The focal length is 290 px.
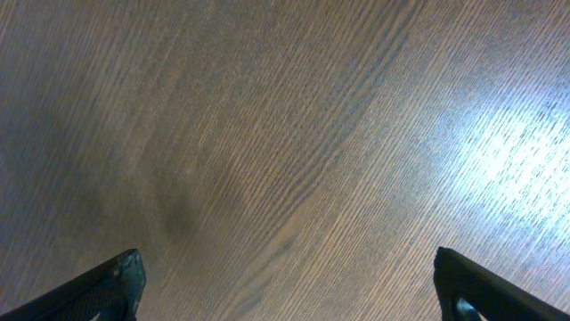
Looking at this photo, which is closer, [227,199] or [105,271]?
[105,271]

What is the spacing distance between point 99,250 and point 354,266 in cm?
20.0

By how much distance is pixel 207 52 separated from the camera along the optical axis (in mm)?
207

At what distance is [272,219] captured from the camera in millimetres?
213

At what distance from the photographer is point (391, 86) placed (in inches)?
7.73

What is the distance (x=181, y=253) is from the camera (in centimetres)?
22.3

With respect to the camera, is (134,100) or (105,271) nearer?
(105,271)

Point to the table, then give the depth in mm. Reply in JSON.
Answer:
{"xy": [285, 134], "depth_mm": 206}

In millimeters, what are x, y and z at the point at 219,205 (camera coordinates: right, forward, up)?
(-47, 216, -34)

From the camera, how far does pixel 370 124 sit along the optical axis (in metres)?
0.20

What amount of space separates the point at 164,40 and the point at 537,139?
0.27m

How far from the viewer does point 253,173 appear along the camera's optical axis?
0.21 meters

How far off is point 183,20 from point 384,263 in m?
0.23

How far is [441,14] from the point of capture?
189 mm

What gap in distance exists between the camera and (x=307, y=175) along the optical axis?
0.21 metres

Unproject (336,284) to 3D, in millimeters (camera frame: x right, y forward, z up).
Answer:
(40, 213, -93)

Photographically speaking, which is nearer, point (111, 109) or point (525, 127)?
point (525, 127)

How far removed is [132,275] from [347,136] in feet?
0.51
